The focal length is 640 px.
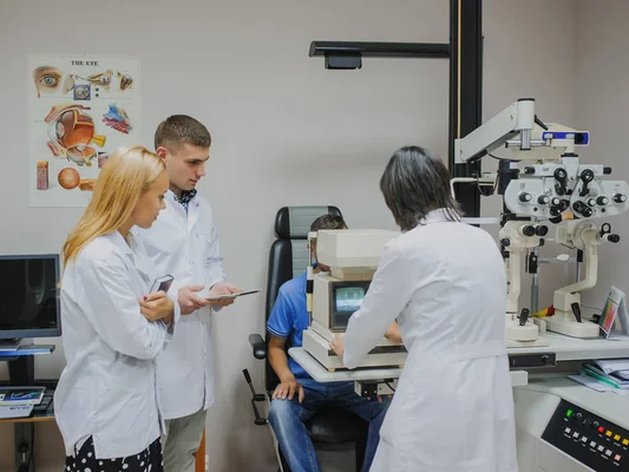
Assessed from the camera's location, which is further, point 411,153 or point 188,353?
point 188,353

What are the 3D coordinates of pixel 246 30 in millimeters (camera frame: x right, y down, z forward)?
(-329, -989, 3087)

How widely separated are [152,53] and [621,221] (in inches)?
91.9

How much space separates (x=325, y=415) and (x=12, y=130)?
6.23 ft

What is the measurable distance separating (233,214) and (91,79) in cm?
90

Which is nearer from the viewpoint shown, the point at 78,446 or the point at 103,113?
the point at 78,446

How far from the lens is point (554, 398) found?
2100 mm

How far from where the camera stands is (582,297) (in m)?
3.31

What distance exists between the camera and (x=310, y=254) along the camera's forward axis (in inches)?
86.4

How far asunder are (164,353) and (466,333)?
3.24ft

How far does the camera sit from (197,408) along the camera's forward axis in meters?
2.15

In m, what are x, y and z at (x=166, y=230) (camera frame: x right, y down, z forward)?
(-0.49, -0.02, 2.12)

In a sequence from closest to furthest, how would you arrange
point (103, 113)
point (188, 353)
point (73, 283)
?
point (73, 283), point (188, 353), point (103, 113)

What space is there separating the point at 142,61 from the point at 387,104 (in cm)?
121

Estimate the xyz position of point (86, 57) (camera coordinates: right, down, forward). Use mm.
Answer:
(-1048, -823, 2950)

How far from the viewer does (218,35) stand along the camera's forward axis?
3.06 metres

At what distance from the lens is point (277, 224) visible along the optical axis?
9.79 ft

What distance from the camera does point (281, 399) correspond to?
241cm

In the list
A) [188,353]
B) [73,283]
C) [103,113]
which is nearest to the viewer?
[73,283]

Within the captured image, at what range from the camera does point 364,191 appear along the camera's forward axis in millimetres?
3264

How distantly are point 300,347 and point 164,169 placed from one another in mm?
896

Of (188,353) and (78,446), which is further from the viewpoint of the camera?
(188,353)

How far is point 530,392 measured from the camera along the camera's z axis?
86.5 inches
